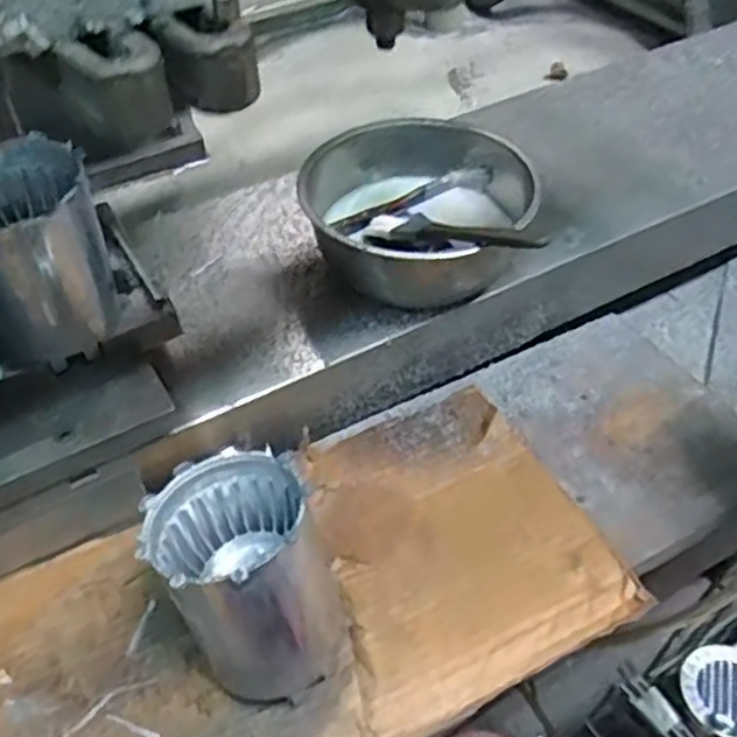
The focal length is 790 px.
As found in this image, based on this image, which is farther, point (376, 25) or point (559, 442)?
point (559, 442)

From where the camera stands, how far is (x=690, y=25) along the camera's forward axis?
110.0cm

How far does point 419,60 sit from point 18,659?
3.082 feet

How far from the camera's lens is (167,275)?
26.32 inches

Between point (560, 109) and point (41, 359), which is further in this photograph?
point (560, 109)

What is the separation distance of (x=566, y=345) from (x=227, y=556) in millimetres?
352

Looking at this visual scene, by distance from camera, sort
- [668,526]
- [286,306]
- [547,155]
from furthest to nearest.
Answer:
[547,155], [286,306], [668,526]

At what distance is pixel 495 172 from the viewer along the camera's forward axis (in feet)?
2.226

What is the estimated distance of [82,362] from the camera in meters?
0.528

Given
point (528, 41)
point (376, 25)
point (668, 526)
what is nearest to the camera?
point (376, 25)

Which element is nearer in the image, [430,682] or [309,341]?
[430,682]

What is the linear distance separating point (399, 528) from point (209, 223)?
0.341 meters

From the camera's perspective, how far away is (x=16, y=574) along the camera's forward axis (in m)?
0.535

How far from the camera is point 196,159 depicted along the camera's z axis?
1008mm

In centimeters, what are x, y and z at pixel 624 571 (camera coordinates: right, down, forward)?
(16.4, 13.0, 52.0)

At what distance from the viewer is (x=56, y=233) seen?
1.545 feet

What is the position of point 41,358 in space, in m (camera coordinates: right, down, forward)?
(-0.215, -0.007, 0.509)

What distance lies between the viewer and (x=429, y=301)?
2.025ft

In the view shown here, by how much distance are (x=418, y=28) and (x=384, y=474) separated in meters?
0.871

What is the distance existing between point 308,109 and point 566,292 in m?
0.550

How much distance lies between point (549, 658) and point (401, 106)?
2.775ft

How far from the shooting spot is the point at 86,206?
0.486m

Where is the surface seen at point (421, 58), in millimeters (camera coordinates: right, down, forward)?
(76, -448, 1127)
